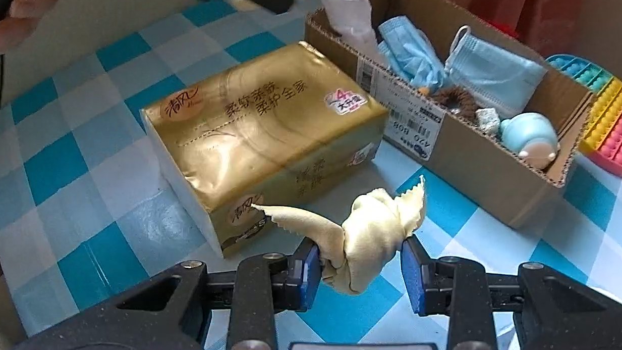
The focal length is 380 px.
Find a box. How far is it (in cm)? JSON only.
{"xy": [477, 157], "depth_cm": 25.0}
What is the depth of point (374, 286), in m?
0.225
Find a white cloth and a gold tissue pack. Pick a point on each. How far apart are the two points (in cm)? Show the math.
White cloth: pixel (348, 15), depth ≈ 27.5 cm
Gold tissue pack: pixel (265, 132), depth ≈ 20.9 cm
Offset across the image ≈ 10.4 cm
Depth offset = 27.5 − 20.9 = 6.6 cm
Straight-line distance = √(offset across the image² + depth offset²) = √(10.4² + 6.6²) = 12.3 cm
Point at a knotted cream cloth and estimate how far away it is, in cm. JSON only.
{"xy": [366, 238], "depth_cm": 12.8}
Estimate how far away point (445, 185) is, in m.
0.286
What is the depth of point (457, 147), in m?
0.256
